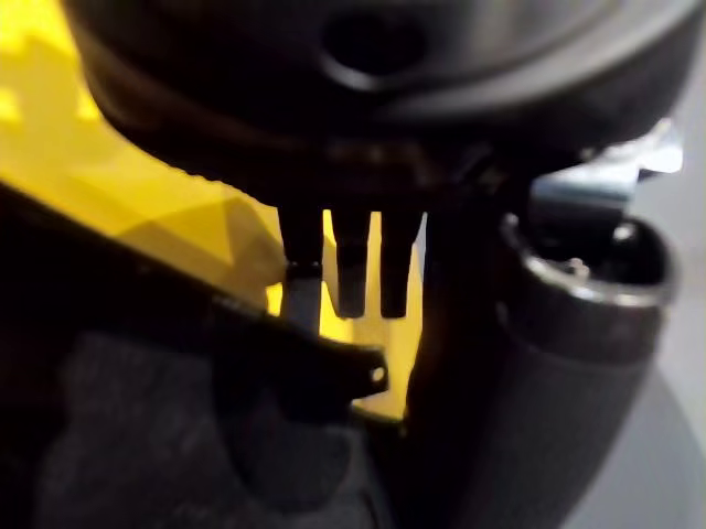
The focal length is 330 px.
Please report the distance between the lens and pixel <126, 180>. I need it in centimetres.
The depth is 8.8 centimetres.
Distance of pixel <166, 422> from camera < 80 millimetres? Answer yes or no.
Yes
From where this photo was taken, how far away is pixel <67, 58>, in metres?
Estimated at 0.079 metres.
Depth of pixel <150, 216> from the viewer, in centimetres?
About 9.2 centimetres.
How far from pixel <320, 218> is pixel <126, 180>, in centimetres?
~5.6 centimetres
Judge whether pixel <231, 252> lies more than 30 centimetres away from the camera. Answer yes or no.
No
